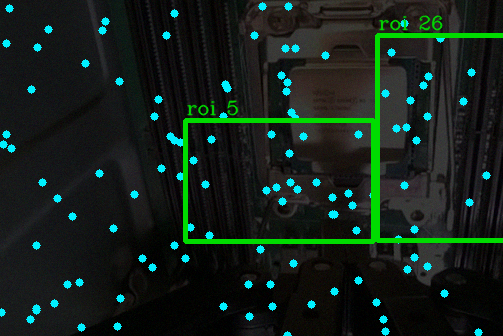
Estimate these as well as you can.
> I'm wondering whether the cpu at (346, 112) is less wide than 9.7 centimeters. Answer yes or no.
Yes
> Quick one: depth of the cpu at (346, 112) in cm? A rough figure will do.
About 16 centimeters
